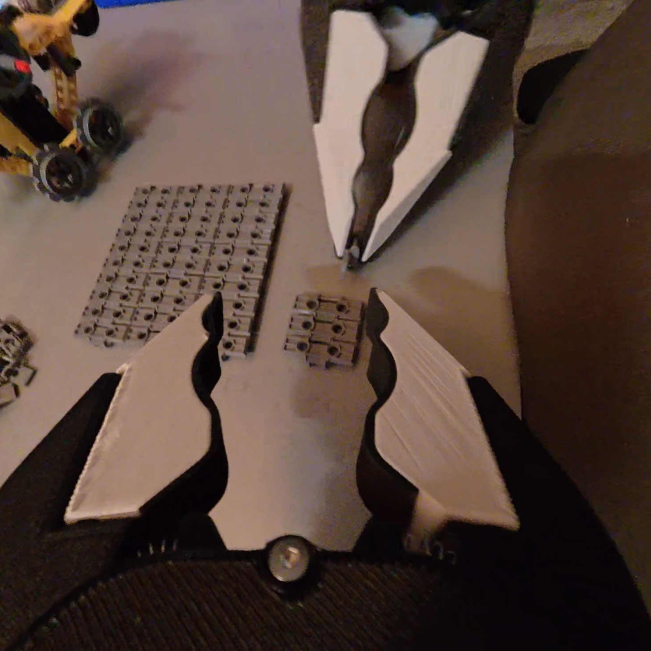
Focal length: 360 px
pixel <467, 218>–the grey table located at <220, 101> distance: 220 mm
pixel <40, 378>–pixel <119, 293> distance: 72 mm
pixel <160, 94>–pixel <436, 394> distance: 352 mm
